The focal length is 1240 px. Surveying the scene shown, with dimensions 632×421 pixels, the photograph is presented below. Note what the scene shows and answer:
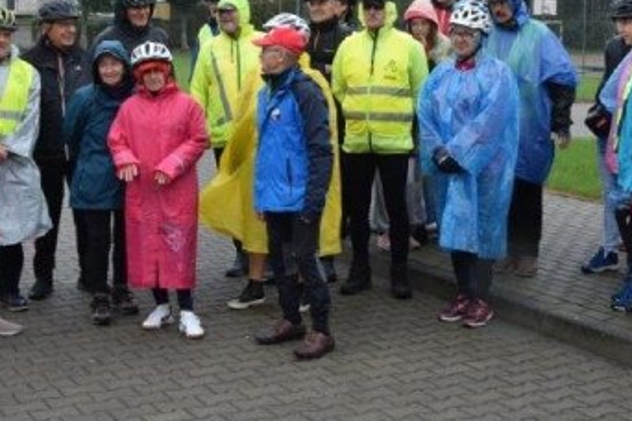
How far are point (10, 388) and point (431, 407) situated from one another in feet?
7.46

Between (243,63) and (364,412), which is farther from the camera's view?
(243,63)

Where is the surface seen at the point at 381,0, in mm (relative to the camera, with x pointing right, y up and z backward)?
(455, 1456, -8501)

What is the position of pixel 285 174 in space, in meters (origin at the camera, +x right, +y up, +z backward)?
(-0.18, 0.21, -7.30)

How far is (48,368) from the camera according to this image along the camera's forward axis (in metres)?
7.21

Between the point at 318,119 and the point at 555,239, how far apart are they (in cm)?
372

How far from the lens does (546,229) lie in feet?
35.1

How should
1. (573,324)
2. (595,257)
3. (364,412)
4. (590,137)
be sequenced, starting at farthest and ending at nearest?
(590,137) > (595,257) > (573,324) > (364,412)

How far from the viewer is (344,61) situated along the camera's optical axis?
854 cm

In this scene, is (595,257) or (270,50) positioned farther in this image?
(595,257)

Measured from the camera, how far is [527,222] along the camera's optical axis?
8914mm

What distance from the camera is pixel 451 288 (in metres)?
8.83

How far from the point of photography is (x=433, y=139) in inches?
307

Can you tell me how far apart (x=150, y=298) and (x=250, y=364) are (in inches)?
72.0

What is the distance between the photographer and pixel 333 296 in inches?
351

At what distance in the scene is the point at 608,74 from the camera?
9.10 metres

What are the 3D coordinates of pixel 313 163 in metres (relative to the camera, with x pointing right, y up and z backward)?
(-0.01, 0.28, -7.20)

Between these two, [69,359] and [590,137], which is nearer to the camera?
[69,359]

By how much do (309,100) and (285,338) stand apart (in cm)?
146

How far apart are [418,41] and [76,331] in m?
3.21

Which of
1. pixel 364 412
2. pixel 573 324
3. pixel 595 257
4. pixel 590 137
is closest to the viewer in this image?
pixel 364 412

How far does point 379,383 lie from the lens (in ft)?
22.4

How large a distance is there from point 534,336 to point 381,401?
164cm
